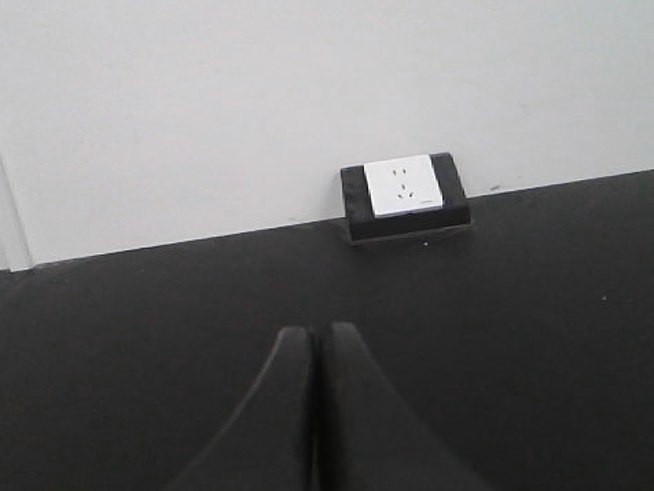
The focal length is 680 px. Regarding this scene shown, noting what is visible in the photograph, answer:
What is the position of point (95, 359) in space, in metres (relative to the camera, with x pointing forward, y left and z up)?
(0.639, 0.216, -0.106)

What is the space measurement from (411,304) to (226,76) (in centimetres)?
37.0

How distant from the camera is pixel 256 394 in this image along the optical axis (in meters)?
0.090

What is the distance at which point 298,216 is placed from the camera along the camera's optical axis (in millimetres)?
895

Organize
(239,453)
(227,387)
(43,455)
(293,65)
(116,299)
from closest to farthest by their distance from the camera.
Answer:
(239,453) < (43,455) < (227,387) < (116,299) < (293,65)

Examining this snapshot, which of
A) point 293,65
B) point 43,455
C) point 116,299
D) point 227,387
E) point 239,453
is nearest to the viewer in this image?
point 239,453

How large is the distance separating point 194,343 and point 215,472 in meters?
0.583

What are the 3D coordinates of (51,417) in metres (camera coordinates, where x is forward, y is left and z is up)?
(0.561, 0.224, -0.139)

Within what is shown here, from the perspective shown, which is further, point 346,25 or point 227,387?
point 346,25

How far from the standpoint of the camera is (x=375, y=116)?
84.9 cm

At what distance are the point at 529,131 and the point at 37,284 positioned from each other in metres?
0.645

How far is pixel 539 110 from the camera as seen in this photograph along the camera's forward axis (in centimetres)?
86.1

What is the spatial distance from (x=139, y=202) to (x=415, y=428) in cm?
83.0

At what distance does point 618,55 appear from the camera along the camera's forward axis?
83.9 centimetres

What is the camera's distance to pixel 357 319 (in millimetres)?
640

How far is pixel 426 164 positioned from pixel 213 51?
0.297 m

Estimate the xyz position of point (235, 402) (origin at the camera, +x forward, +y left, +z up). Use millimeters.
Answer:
(546, 72, -124)

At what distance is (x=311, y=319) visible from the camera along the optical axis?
0.653 m

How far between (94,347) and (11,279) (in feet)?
0.843

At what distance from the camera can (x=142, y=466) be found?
49.0 centimetres

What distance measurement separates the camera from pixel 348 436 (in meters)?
0.085

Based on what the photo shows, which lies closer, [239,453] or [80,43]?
[239,453]

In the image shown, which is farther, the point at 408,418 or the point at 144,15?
the point at 144,15
